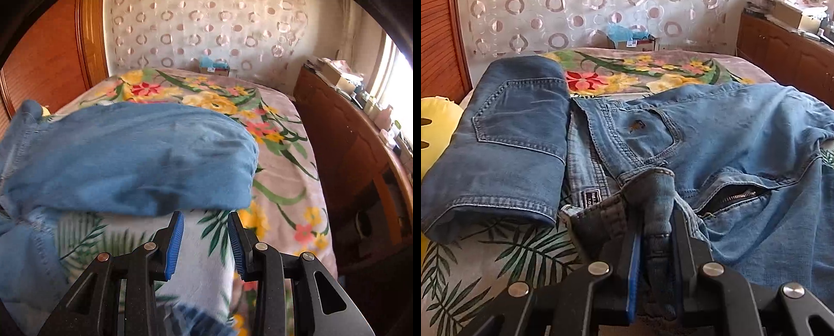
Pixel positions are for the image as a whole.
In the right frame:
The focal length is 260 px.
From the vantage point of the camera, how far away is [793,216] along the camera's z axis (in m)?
0.210

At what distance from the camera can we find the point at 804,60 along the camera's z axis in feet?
4.411

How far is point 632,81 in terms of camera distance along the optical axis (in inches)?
42.97

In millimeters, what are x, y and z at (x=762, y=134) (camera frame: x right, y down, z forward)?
(180, -44, 316)

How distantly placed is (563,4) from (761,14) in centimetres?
161.8

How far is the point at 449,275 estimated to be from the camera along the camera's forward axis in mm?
191

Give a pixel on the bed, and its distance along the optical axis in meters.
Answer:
(464, 260), 0.205 meters

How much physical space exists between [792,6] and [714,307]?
211.3cm

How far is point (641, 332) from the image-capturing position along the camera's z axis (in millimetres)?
168

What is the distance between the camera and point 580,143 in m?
0.299

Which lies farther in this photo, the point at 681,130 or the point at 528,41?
the point at 528,41

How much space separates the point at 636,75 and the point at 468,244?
1077mm

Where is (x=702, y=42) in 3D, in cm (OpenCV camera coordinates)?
(63.1, -109.2, 201.7)

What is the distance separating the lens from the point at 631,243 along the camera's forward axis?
9.3cm

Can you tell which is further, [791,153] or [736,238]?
[791,153]

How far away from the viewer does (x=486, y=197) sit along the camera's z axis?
0.197 m

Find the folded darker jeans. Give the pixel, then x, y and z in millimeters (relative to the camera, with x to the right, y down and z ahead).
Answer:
(511, 146), at (-120, -21, 249)

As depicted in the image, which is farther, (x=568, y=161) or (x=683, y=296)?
(x=568, y=161)

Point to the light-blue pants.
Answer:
(752, 142)

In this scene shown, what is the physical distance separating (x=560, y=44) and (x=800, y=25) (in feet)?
6.024
